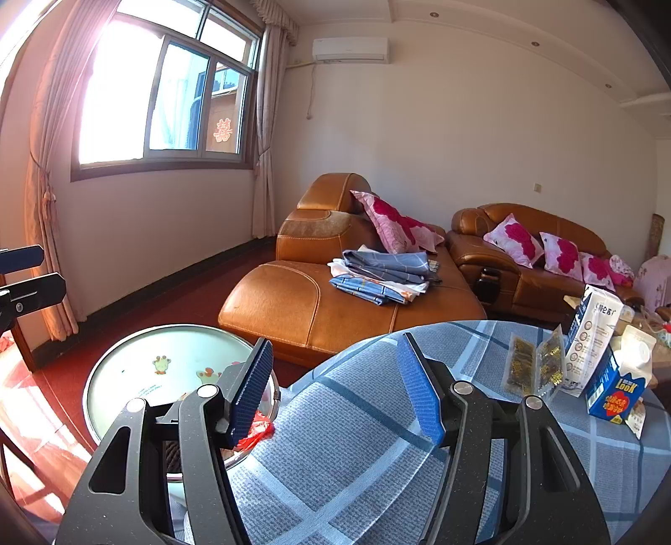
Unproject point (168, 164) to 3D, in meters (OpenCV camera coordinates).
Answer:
(-1.105, -0.751, 1.380)

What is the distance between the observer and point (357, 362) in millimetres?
257

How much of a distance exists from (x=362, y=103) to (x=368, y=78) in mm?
321

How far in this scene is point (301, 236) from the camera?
1.219 metres

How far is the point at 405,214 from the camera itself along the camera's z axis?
245.9 cm

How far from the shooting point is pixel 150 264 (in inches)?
56.19

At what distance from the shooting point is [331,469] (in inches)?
5.55

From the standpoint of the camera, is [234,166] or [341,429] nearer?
[341,429]

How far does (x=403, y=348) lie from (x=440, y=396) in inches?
1.52

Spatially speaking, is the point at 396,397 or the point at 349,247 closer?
the point at 396,397

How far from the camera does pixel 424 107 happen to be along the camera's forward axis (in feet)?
6.773

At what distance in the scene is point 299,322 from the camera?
83.4 centimetres

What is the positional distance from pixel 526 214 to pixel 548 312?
101.2 cm

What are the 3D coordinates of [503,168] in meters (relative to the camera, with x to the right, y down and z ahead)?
(1.732, -1.073, 2.030)

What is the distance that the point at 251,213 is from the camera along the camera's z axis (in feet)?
8.265

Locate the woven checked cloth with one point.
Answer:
(361, 439)

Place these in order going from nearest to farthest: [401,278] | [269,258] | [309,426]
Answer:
[309,426] → [401,278] → [269,258]

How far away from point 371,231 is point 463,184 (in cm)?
146.2
